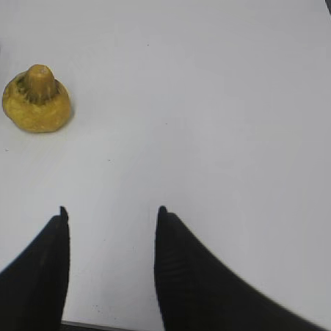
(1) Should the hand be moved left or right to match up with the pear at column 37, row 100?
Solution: left
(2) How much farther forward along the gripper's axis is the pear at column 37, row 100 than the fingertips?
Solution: 0.270 metres
